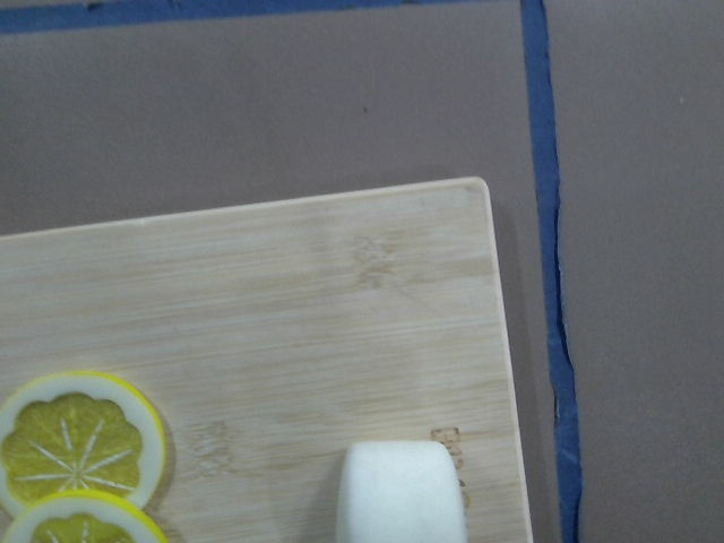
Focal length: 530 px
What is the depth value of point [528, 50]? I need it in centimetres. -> 19.6 cm
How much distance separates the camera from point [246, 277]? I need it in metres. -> 0.179 m
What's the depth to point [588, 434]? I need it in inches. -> 7.7 in
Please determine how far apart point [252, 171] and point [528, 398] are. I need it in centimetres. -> 13.2 cm
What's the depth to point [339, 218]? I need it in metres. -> 0.180 m
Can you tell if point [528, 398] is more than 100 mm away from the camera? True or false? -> true
